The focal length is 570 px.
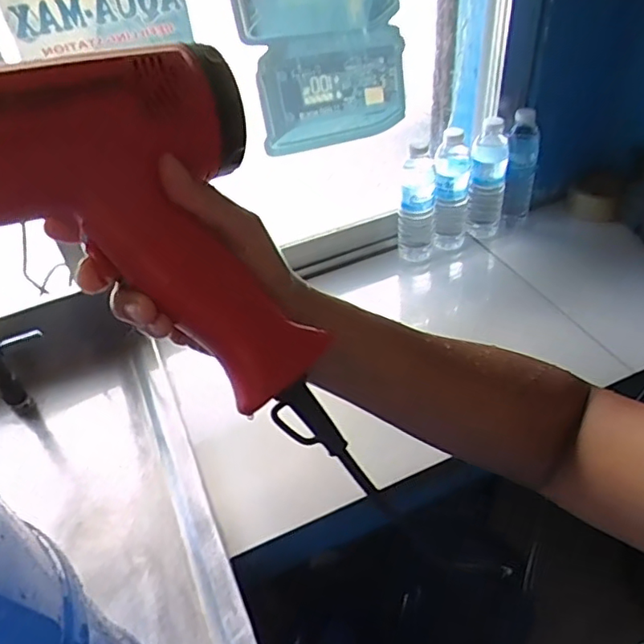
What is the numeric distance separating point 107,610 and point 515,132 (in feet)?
2.872

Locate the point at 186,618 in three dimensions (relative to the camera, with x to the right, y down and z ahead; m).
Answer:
(-0.132, 0.289, 0.555)

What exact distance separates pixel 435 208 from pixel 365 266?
6.03 inches

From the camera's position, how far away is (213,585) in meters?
0.571

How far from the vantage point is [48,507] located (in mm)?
663

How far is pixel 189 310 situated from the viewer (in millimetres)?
274

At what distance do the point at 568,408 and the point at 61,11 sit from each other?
0.655m

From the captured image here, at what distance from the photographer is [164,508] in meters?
0.650

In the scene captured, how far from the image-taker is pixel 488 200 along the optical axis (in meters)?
0.980

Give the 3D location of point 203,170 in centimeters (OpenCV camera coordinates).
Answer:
(-6.1, -7.8, 29.4)

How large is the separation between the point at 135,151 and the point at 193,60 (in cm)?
5.6

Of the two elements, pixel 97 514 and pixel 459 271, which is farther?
pixel 459 271

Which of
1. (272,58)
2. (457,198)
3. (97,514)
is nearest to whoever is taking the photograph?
(97,514)

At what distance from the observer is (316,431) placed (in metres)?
0.297

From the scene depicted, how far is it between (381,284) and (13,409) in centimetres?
60.3

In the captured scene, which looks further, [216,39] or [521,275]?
[521,275]

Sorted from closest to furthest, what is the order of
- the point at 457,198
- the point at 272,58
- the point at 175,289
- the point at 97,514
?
the point at 175,289, the point at 97,514, the point at 272,58, the point at 457,198

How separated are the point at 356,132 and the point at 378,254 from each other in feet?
0.758

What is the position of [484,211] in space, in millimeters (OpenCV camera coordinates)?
(285, -194, 999)

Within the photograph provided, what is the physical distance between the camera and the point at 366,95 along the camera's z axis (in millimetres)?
831

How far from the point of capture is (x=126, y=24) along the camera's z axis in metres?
0.659

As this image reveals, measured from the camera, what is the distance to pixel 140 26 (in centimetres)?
66.6

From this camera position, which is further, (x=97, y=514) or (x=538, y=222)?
(x=538, y=222)
